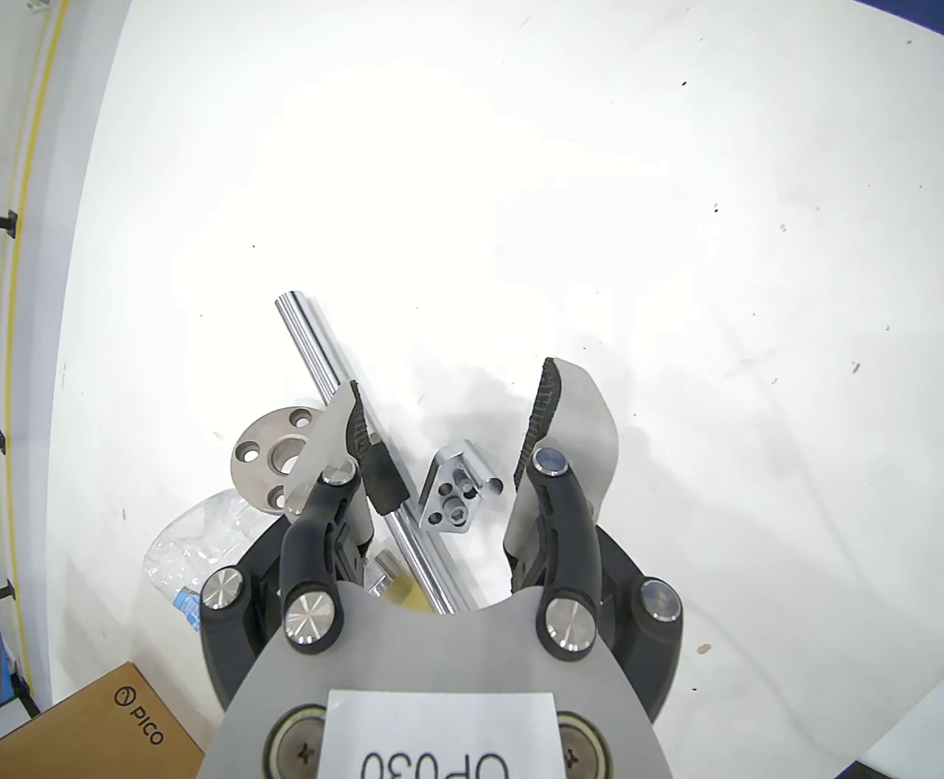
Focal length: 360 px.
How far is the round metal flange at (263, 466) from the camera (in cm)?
16.8
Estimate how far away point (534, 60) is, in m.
0.135
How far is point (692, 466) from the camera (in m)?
0.128
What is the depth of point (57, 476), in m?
0.351
